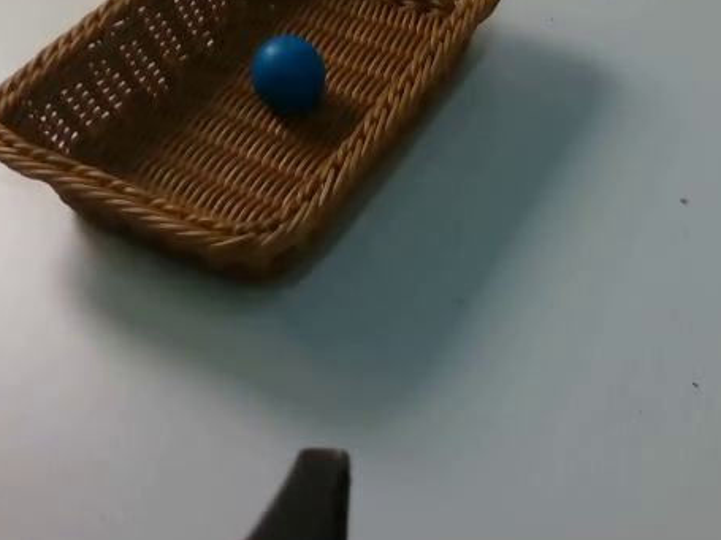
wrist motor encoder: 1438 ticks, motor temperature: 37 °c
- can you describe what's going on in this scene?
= a brown woven basket sits on a pale, smooth surface with a blue ball inside it. the basket casts a soft shadow, and a blurry dark tip, likely part of the gripper, pokes in from the bottom edge. there are also a few tiny dark specks on the surface.
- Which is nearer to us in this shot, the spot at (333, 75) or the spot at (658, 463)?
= spot at (658, 463)
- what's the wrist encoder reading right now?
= 1438 ticks
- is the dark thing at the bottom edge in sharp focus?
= no, it looks pretty blurry.
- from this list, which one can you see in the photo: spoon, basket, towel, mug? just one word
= basket
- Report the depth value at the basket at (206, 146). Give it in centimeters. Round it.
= 56
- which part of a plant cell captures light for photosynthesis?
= the chloroplast
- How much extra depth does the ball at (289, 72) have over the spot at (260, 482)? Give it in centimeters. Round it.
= 12
